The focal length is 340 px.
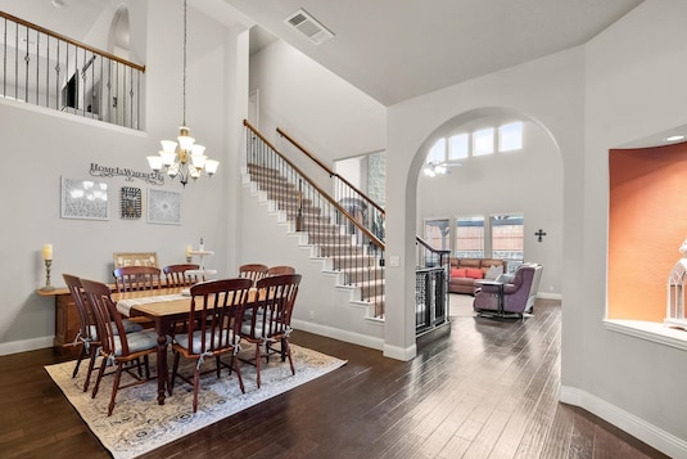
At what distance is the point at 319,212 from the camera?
6.86 metres

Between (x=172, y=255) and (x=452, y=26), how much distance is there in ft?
16.2

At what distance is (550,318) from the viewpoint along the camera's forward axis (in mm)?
6522

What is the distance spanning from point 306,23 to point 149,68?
404 cm

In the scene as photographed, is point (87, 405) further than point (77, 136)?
No

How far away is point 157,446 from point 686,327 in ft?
11.9

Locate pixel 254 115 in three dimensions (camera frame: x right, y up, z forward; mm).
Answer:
(-2421, 3052, 9078)

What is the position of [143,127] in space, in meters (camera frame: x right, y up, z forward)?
(-3.22, 1.61, 5.25)

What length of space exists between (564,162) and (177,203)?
17.2 feet

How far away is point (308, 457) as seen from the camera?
6.71 ft

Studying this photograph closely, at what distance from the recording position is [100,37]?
23.0ft

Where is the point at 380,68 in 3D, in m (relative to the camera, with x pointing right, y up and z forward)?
(0.34, 1.52, 3.33)

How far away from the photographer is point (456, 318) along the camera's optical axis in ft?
21.4

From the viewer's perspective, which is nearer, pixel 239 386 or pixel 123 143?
pixel 239 386

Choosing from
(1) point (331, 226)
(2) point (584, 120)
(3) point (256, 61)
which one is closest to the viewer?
(2) point (584, 120)

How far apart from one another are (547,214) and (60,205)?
10.2m

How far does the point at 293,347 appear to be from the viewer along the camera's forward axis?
420cm

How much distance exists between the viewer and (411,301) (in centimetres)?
406

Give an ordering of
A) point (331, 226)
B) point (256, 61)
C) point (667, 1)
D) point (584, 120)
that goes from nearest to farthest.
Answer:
point (667, 1) < point (584, 120) < point (331, 226) < point (256, 61)

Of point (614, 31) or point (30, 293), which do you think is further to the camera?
point (30, 293)

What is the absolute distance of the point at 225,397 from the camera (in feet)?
9.06

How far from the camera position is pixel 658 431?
235 cm

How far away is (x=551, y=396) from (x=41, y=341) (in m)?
5.73
